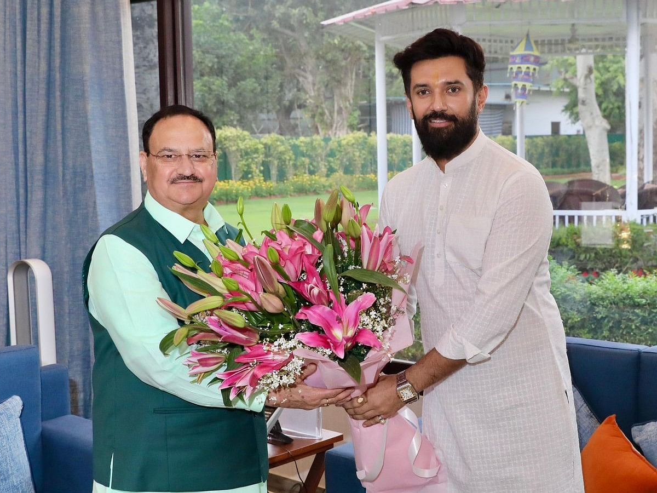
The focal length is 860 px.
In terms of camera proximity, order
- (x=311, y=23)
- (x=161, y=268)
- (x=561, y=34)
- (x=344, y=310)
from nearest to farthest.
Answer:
(x=344, y=310) → (x=161, y=268) → (x=561, y=34) → (x=311, y=23)

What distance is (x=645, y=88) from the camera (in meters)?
3.18

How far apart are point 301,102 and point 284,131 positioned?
0.52 feet

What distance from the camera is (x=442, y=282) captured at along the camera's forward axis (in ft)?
5.98

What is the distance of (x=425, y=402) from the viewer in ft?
6.19

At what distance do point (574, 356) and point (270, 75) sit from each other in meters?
1.95

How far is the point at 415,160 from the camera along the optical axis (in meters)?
3.67

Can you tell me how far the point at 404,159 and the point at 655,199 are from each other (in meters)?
1.05

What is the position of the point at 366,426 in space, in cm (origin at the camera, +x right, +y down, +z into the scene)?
(8, 37, 178)

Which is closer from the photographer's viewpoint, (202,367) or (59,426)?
(202,367)

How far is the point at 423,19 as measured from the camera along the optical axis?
354 centimetres

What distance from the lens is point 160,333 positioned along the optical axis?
65.9 inches

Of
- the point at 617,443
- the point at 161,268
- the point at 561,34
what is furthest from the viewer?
the point at 561,34

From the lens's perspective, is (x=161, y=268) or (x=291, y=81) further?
(x=291, y=81)

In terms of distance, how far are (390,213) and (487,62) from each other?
162 cm

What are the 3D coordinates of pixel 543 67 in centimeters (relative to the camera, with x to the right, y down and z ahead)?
(84, -70, 332)

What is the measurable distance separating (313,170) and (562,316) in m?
1.28

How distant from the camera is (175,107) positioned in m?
1.90

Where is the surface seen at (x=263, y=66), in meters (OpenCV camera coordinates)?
(-0.30, -0.84, 4.00)

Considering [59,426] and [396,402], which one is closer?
[396,402]

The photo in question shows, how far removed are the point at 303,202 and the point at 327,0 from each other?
90 centimetres

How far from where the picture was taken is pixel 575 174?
3.37 metres

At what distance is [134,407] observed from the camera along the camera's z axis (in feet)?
5.72
